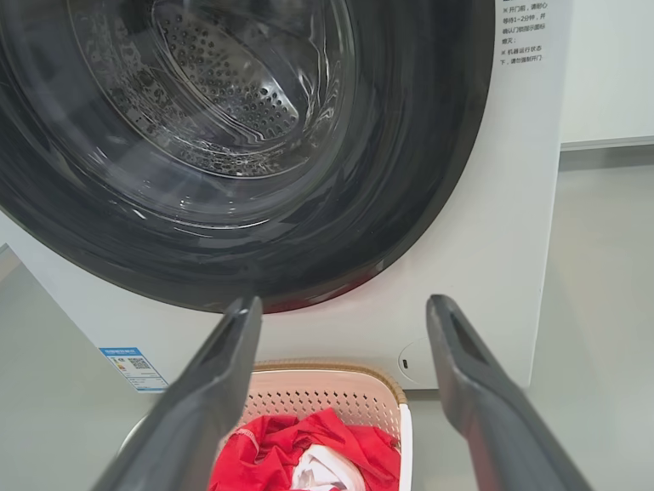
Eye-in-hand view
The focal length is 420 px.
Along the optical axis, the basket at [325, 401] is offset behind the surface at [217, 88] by 7 centimetres.
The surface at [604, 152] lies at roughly 104 centimetres from the camera.
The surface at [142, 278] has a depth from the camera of 47 centimetres.
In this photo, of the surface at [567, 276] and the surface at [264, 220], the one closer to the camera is the surface at [264, 220].
